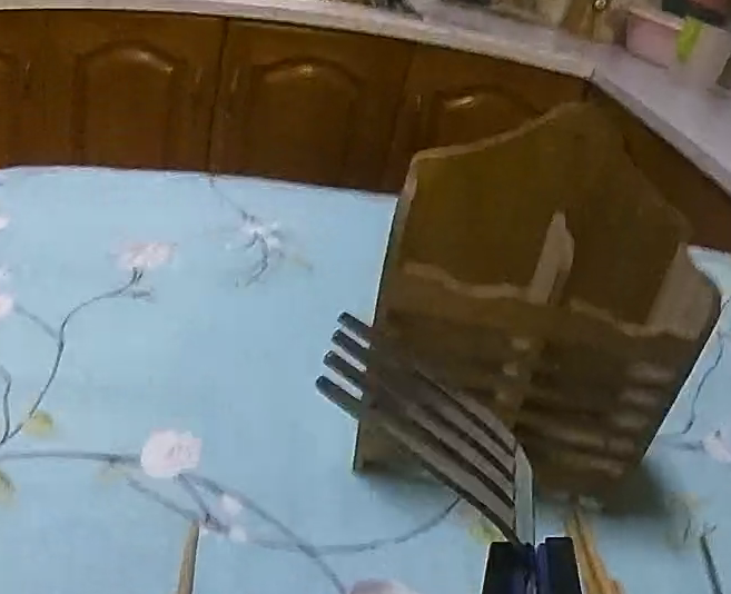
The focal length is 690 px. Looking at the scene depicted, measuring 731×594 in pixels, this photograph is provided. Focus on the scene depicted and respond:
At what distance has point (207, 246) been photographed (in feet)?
1.625

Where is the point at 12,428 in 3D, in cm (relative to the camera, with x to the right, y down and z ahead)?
(-18.6, 6.0, 31.7)

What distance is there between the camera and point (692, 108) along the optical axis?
1.165m

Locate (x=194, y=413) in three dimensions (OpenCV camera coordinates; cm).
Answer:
(-9.2, 5.8, 35.2)

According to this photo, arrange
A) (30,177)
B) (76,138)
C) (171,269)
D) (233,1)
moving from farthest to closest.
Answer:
(76,138)
(233,1)
(30,177)
(171,269)

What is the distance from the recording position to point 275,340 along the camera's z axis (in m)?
0.414

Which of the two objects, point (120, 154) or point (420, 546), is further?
point (120, 154)

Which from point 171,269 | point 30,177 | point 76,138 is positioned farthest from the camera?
point 76,138

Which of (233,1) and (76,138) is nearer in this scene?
(233,1)

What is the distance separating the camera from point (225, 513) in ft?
0.983

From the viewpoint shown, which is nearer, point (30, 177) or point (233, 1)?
point (30, 177)

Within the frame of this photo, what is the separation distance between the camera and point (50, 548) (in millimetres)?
264

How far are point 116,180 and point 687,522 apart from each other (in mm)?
508

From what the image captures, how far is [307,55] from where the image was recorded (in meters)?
1.222

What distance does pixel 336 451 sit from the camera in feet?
1.130

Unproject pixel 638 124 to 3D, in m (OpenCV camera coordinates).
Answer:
(0.446, -0.305, 1.076)

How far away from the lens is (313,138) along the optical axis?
131.4 centimetres

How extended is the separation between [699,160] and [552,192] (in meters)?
0.703

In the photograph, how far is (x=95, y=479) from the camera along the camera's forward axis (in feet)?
0.989

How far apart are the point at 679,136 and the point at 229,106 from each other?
0.800m

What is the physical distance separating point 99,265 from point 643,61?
4.836 ft

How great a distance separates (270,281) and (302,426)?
0.140m

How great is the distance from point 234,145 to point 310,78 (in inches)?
7.63
